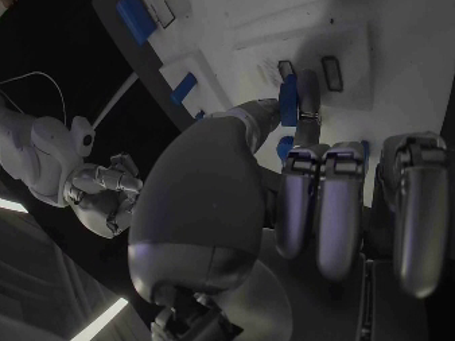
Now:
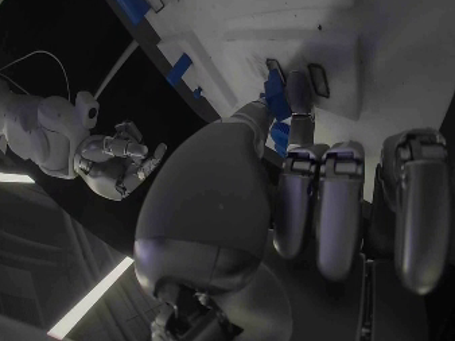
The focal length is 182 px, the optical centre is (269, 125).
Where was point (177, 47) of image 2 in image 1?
[181, 68]
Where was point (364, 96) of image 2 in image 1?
[375, 86]
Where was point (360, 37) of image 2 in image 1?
[369, 24]
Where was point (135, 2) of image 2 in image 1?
[141, 21]
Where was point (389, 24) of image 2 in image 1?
[395, 7]
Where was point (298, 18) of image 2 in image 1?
[310, 15]
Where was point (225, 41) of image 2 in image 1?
[235, 50]
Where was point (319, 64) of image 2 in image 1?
[333, 55]
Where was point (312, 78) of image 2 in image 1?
[326, 73]
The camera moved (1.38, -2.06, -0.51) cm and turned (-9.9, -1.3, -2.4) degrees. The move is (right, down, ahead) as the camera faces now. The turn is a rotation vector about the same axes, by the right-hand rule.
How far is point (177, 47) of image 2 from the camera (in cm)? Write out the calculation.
In image 1: (181, 68)
Lens distortion: too large to triangulate
Depth ≈ 21.1 cm
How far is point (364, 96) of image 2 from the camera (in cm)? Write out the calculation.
In image 1: (375, 86)
Lens distortion: too large to triangulate
Depth ≈ 10.5 cm
